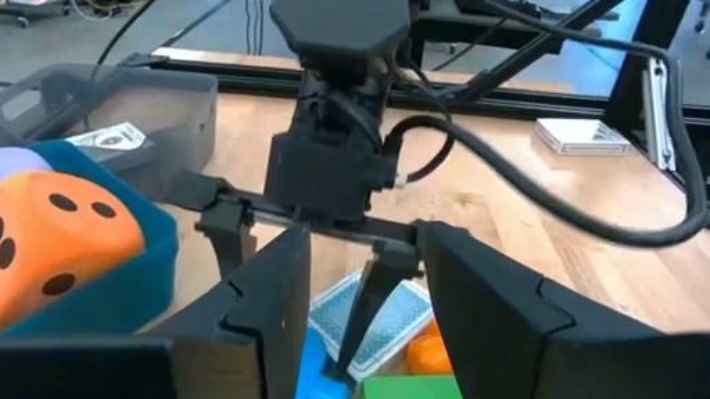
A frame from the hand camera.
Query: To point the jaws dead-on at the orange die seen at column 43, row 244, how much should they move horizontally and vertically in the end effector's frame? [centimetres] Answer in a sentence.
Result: The alignment correction needed for the orange die seen at column 43, row 244 in the gripper's frame is 15.9 centimetres to the left and 6.9 centimetres down.
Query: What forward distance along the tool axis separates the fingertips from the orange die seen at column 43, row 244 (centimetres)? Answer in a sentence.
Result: The remaining forward travel before the fingers are even with the orange die seen at column 43, row 244 is 11.1 centimetres.
